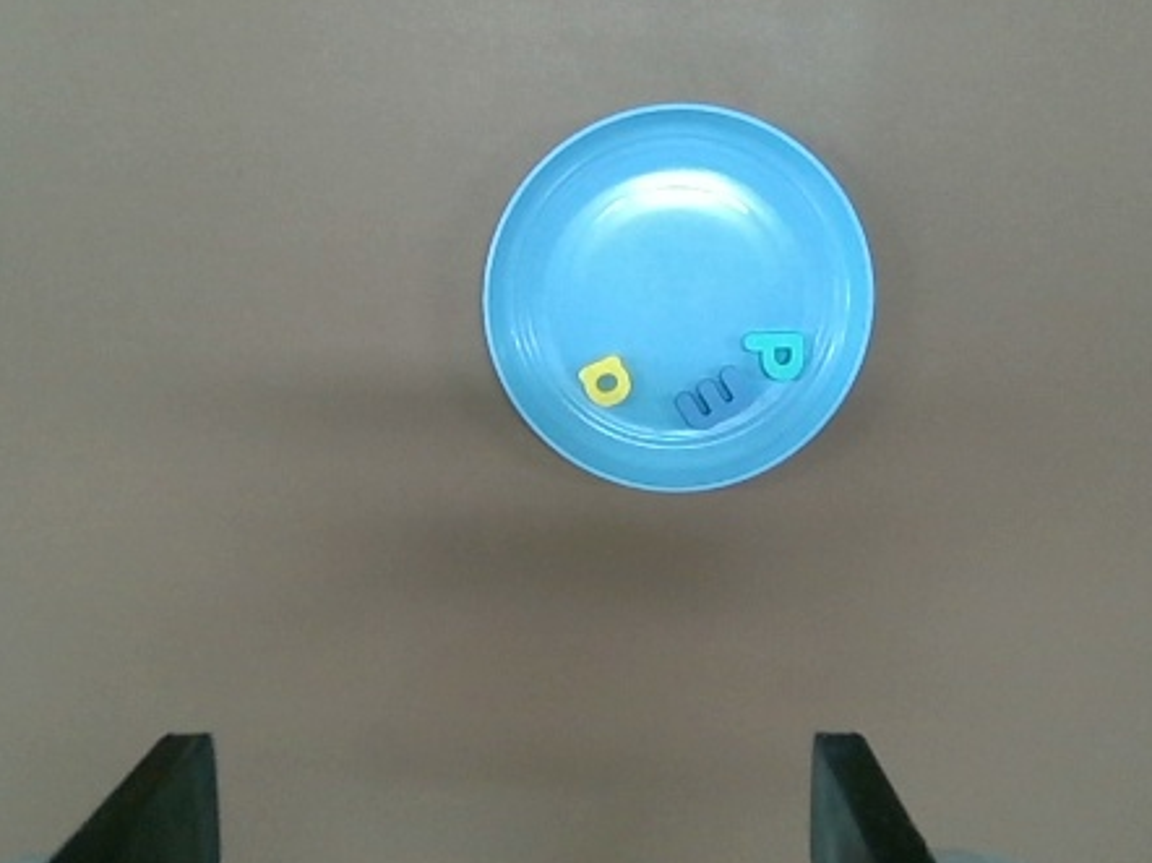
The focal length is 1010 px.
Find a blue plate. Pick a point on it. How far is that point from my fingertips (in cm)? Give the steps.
Where the fingertips would meet: pixel (518, 755), depth ~ 16.4 cm
Blue plate: pixel (681, 272), depth ~ 52.8 cm
Ahead = object depth - fingertip depth = 52.8 - 16.4 = 36.4 cm
Right of the fingertips ~ 6.2 cm
Down from the fingertips ~ -11.5 cm
Straight-line distance = sqrt(ahead**2 + right**2 + down**2) = sqrt(36.4**2 + 6.2**2 + (-11.5)**2) = 38.7 cm
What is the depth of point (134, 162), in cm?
52.8
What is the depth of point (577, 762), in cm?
58.5
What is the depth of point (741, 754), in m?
0.58
